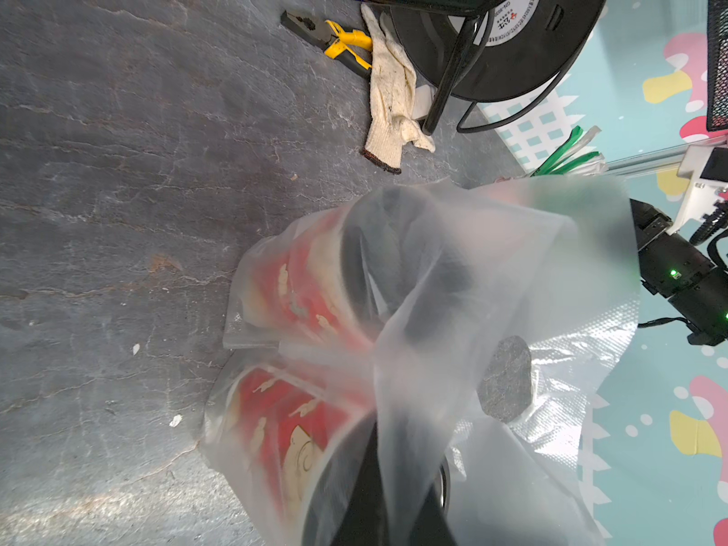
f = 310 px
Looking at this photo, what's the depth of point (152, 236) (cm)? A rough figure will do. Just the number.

24

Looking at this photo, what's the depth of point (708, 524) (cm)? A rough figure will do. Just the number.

50

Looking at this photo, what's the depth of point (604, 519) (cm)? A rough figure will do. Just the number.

61

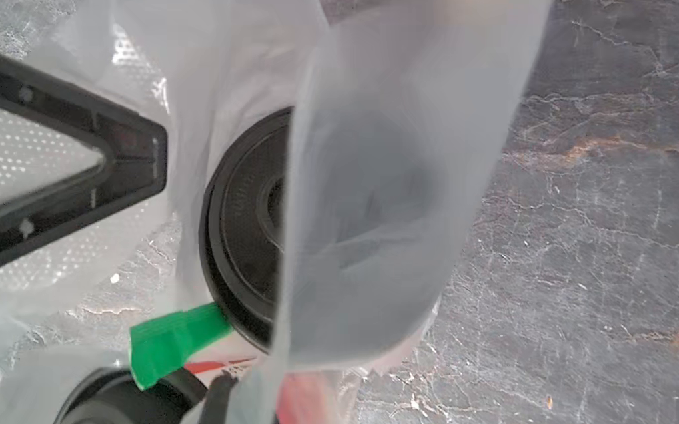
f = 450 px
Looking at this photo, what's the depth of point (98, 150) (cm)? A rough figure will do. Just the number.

9

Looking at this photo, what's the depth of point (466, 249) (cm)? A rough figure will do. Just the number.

33

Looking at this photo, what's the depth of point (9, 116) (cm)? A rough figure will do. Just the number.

8

